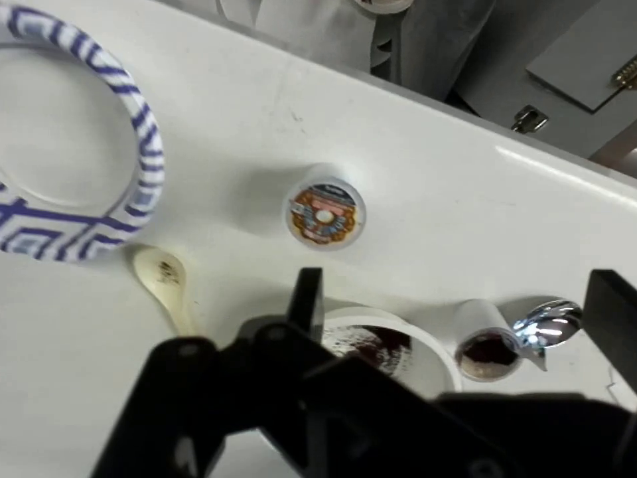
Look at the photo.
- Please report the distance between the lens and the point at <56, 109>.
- 32.5 centimeters
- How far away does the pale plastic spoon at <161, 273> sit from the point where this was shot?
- 37.1 centimeters
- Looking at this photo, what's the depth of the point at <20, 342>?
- 41.2 centimeters
